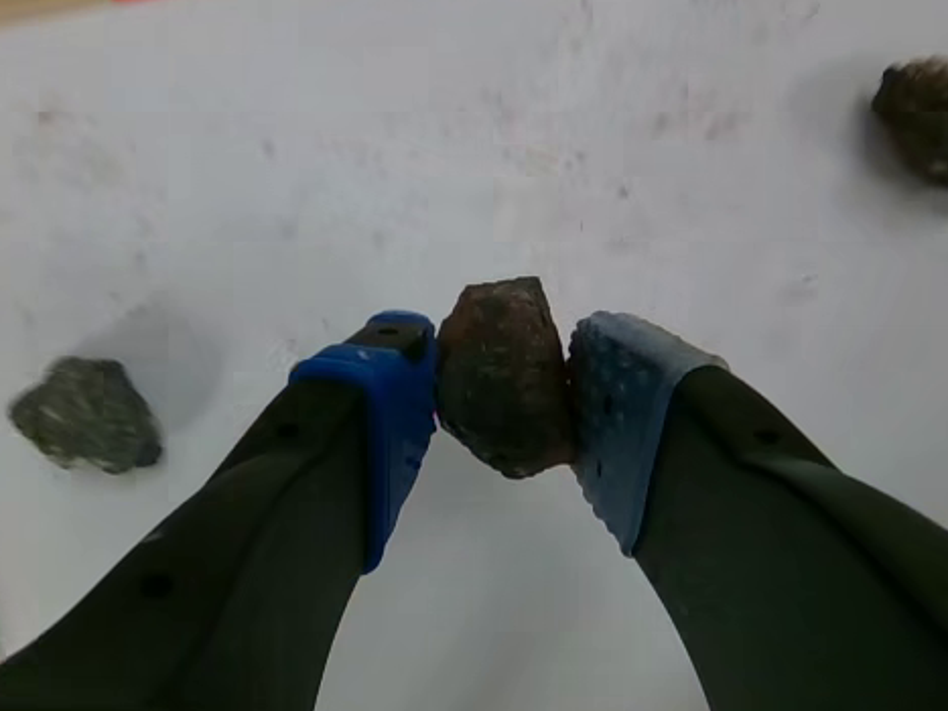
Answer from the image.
**Is the grey mineral narrow enough for the robot's fingers, which open to 5 centimeters? Answer yes or no.**
Yes

**Determine whether the grey mineral must move left or right to become horizontally centred in the image.**
Right

